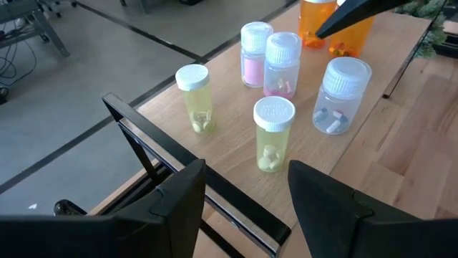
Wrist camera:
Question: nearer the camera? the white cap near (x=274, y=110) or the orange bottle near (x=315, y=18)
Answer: the white cap

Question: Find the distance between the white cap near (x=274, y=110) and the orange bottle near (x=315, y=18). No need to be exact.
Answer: about 19 cm

